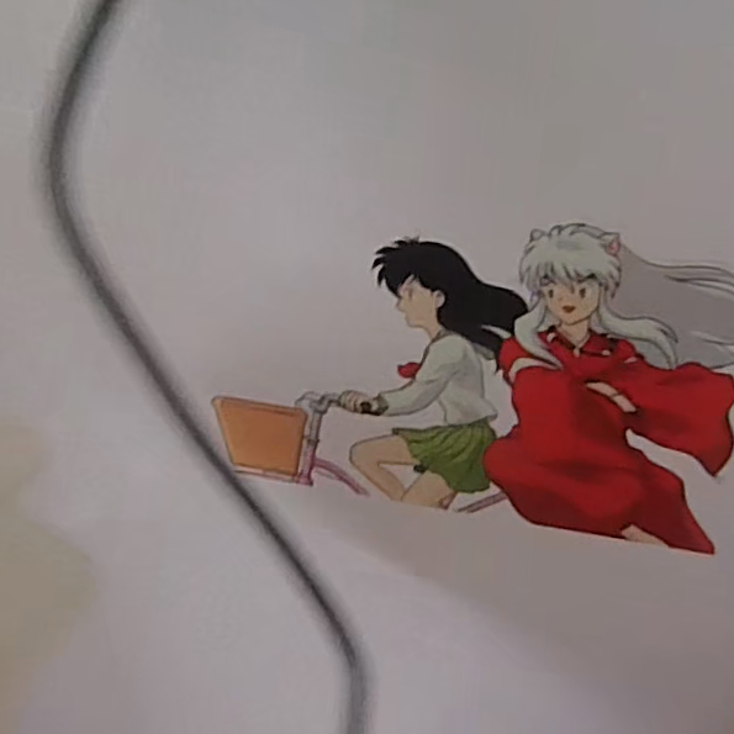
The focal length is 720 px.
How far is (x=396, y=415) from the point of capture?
26.4 centimetres

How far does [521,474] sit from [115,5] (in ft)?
0.591

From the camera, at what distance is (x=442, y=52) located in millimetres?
246

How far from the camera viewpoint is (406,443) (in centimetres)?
26.8

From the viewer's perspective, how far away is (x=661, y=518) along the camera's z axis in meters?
0.242

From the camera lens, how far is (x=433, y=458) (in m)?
0.267

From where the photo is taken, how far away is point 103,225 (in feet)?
0.626

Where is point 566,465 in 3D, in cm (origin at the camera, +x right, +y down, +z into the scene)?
(7.3, 3.6, 24.7)

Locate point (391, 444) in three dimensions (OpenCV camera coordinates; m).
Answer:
(0.012, 0.030, 0.271)

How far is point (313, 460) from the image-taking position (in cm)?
28.9

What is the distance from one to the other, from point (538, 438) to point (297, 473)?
99 millimetres

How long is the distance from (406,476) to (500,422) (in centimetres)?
4.7

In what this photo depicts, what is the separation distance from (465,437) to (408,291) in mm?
58

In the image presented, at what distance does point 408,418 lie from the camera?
0.263 metres

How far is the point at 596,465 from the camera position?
0.242 metres

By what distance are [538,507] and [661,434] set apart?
57 mm

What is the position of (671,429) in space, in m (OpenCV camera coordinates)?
(0.102, 0.021, 0.222)
